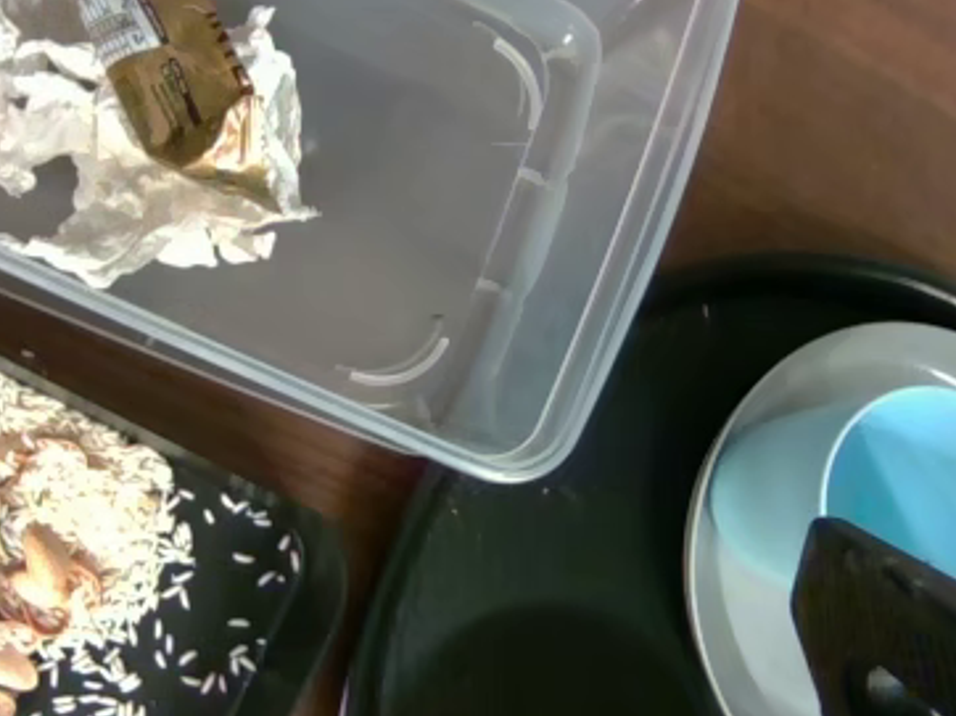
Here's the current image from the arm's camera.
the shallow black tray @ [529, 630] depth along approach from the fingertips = 15 centimetres
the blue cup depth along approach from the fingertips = 16 centimetres
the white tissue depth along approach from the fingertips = 17 centimetres
